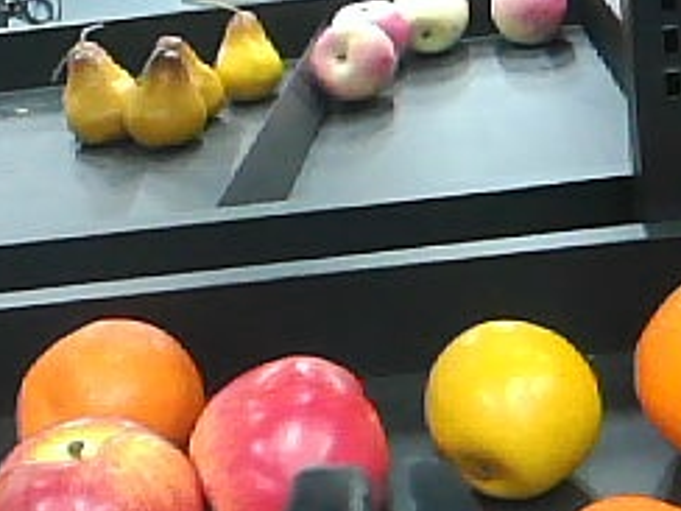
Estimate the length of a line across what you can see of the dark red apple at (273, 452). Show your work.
True span: about 8.0 cm
Endpoints: (202, 486), (371, 407)
Span in the image = sqrt((371 - 202)^2 + (486 - 407)^2) = 187 px
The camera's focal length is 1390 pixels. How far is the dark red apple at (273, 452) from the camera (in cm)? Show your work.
Depth = focal length * true span / span in the image = 1390 * 8.0 / 187 = 59.5 cm
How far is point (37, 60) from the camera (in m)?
1.514
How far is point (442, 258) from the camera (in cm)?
81.1
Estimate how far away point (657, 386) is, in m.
0.654
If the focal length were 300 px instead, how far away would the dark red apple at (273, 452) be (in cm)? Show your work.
Depth = focal length * true span / span in the image = 300 * 8.0 / 187 = 12.8 cm
